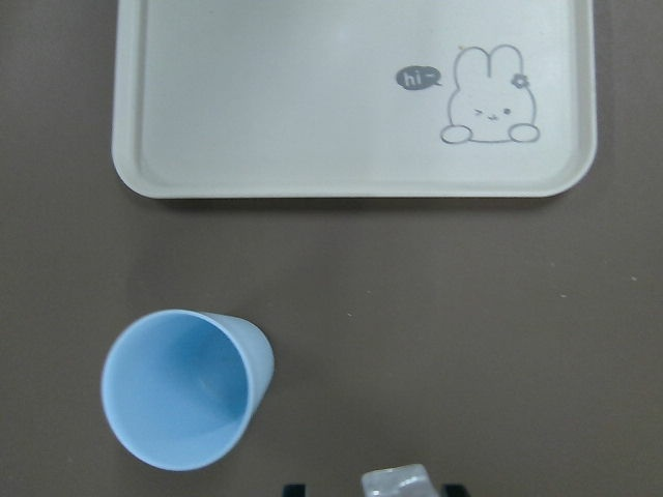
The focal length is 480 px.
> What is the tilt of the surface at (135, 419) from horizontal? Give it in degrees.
Around 82°.
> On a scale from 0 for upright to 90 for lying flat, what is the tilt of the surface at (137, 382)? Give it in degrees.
Around 11°.
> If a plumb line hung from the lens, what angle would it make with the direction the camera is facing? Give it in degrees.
Around 8°.
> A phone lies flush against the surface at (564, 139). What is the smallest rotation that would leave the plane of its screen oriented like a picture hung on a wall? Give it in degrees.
Around 87°.
